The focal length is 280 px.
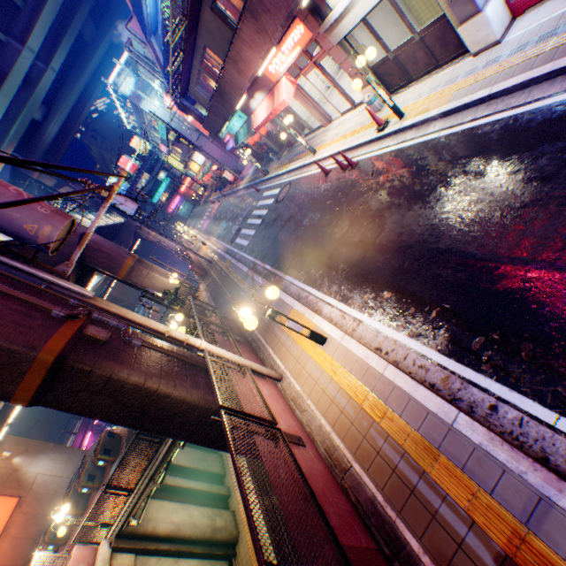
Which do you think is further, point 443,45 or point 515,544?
point 443,45

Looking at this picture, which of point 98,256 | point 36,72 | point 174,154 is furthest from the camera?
point 174,154

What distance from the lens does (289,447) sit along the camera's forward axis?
14.6 ft

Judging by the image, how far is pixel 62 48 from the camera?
108ft

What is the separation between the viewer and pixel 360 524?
13.1 feet

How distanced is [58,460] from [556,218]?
32081 mm

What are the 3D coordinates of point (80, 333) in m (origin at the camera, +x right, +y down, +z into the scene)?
(-5.31, 1.34, 7.43)

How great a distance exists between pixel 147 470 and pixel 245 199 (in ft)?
65.7

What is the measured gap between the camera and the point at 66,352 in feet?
21.4

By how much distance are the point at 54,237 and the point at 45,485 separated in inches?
1000

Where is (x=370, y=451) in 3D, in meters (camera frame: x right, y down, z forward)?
(1.41, 2.72, 4.57)

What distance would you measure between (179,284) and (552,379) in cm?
2028

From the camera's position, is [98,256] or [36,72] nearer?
[98,256]

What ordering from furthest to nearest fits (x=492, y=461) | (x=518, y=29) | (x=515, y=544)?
1. (x=518, y=29)
2. (x=492, y=461)
3. (x=515, y=544)

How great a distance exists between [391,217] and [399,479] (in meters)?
5.69

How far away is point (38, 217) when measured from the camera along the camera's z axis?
4629mm

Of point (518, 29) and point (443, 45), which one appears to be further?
point (443, 45)

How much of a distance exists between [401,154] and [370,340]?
584 cm

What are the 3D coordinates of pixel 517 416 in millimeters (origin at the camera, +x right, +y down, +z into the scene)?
(2896, 1642, 3490)

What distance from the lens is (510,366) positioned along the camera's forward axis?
3795 mm

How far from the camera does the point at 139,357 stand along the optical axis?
7.97 m

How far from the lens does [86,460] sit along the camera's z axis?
1700 cm

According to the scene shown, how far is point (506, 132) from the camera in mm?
5695
